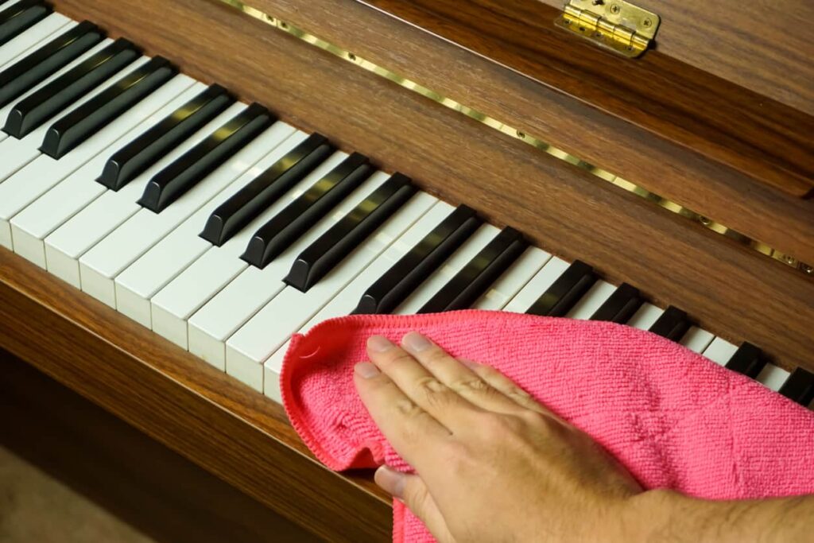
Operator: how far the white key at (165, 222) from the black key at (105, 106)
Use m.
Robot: roughly 0.101 metres
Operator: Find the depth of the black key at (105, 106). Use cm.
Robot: roughly 104.0 centimetres
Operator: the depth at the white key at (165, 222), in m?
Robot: roughly 0.973 metres
